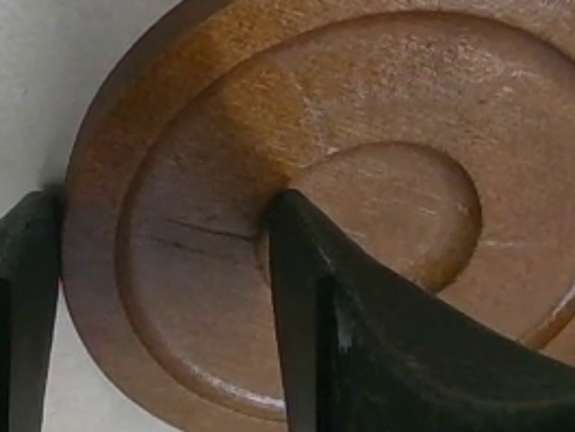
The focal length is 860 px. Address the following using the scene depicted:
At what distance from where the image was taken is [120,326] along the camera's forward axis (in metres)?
0.154

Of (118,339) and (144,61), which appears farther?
(118,339)

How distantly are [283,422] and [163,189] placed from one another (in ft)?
0.203

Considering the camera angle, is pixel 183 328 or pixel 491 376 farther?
pixel 183 328

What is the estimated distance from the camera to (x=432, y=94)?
0.140 metres

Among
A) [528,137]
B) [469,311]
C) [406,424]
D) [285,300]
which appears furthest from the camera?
[469,311]

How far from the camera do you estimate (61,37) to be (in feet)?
0.423

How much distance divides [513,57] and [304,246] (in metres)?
0.049

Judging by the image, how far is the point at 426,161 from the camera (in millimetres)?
150

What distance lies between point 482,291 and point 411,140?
39mm

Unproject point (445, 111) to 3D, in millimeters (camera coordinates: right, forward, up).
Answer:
(25, 142, 17)

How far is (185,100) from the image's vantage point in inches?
5.14

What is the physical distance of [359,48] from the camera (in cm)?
13.2

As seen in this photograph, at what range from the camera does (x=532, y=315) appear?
173 mm

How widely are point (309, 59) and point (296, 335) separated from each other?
4.2 cm

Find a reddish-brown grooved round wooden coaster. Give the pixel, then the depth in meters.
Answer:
(439, 126), 0.144 meters

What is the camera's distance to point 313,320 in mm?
101

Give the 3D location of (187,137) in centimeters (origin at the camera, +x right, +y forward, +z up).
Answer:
(-1.6, 13.5, 1.2)
